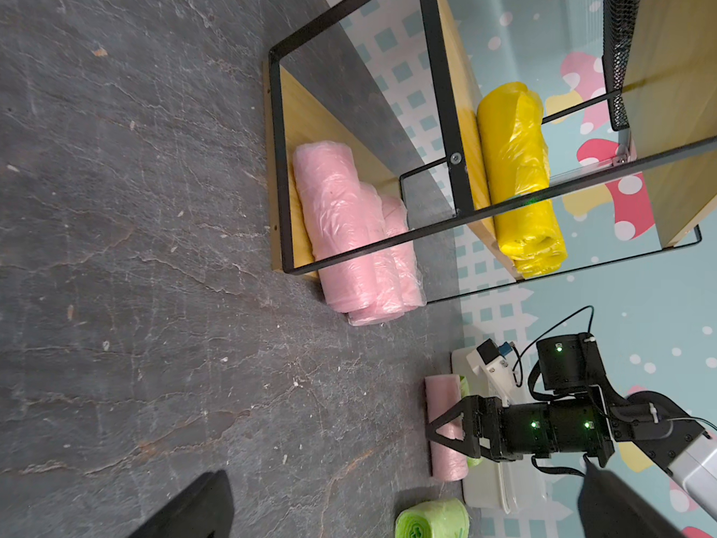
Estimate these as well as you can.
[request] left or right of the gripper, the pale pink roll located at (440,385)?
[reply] From what I can see, right.
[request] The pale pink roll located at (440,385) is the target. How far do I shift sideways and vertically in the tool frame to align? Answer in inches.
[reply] Shift 2.3 inches right and 10.3 inches down.
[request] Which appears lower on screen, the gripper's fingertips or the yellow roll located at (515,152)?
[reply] The gripper's fingertips are lower in the image.
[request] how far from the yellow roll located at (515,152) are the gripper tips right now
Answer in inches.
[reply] I estimate 10.7 inches.
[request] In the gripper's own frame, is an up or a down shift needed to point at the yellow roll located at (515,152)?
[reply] Move the gripper up.
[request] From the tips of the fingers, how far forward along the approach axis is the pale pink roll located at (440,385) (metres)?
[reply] Something like 0.347 metres.
